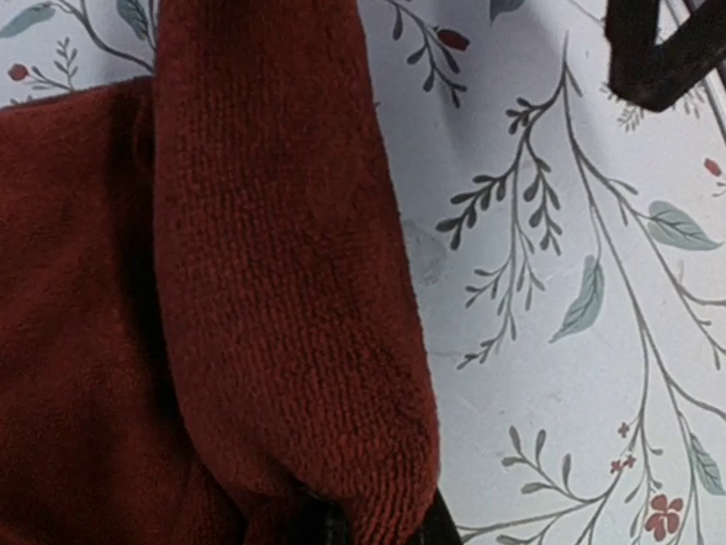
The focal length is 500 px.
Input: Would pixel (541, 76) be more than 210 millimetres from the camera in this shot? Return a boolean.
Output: False
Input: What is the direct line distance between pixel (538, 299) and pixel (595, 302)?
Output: 19 millimetres.
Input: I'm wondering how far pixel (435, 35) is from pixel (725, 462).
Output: 172 millimetres.
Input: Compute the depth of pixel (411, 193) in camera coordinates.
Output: 134 millimetres.
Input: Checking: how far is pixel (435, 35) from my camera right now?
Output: 144 millimetres.
